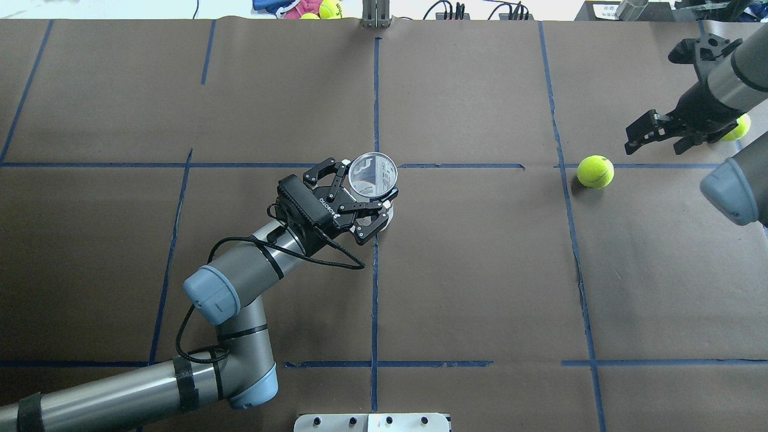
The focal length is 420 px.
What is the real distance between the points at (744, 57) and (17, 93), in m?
1.34
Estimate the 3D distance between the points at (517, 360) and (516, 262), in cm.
18.4
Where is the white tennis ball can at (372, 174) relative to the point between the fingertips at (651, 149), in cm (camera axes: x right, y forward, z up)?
-49.0, 0.6, -4.3
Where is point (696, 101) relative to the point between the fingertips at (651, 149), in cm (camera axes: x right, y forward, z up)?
-2.7, -14.4, 4.6
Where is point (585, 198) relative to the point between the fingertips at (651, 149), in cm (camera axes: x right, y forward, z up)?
-5.3, 13.3, -8.1
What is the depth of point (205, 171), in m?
0.89
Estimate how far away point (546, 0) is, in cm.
120.7
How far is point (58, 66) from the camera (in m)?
0.98
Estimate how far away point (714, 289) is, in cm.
81.1
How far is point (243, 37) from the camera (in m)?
1.01
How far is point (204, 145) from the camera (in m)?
0.90
